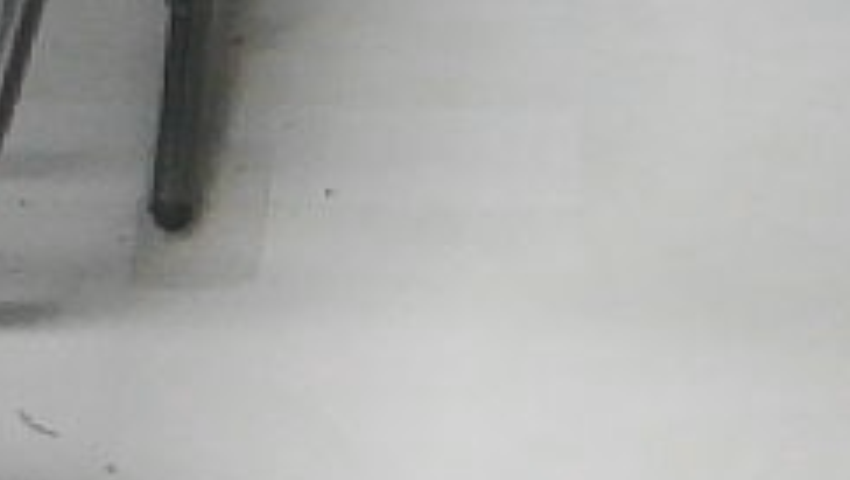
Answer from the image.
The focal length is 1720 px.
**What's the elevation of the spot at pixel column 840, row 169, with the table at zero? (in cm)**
~0.0 centimeters

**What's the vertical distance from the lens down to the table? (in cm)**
~34.8 centimeters

